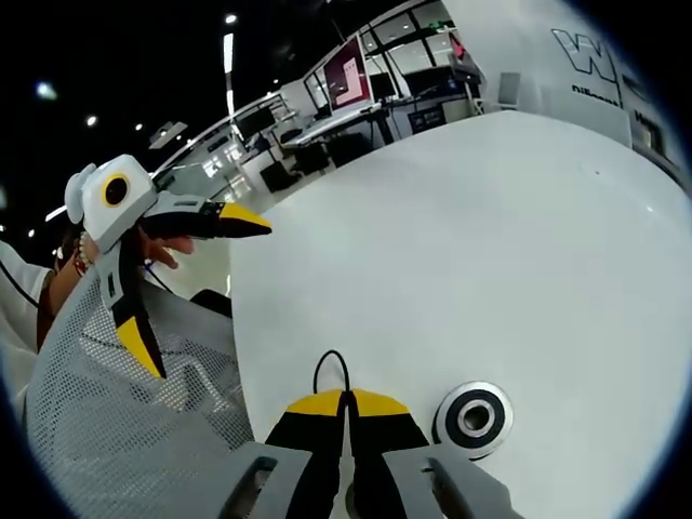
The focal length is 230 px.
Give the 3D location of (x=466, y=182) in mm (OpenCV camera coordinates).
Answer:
(165, -133, 268)

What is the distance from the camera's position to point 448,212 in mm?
235

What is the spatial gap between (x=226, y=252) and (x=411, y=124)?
2.45m

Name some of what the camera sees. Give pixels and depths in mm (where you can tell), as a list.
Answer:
- wheel [473, 415]: 86 mm
- ring [330, 371]

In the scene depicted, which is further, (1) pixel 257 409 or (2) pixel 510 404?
(1) pixel 257 409

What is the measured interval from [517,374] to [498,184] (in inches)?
9.93

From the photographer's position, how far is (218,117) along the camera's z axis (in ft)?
11.85

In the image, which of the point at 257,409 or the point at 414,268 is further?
the point at 414,268

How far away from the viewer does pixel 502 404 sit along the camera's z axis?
8.1cm

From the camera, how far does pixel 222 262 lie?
233.9 centimetres

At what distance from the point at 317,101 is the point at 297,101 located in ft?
1.48

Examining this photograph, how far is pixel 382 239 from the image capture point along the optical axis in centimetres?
24.2

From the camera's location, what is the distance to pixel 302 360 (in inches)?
6.73

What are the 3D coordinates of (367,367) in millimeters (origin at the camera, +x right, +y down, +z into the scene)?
(13, 61, 148)

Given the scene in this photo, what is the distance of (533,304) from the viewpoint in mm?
125

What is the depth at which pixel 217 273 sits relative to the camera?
219.3 cm

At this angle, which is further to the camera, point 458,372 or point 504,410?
point 458,372

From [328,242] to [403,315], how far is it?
148 millimetres
